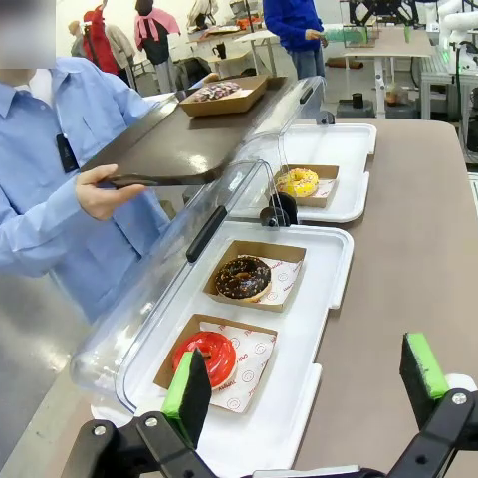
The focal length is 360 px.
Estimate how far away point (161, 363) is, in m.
0.503
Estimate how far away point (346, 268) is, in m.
0.578
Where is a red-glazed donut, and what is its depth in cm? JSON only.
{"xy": [215, 346], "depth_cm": 48.9}
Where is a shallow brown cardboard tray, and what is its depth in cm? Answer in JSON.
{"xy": [190, 331], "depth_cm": 53.0}
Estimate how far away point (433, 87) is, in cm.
283.6
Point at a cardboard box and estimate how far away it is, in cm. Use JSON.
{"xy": [288, 254], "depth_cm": 63.1}
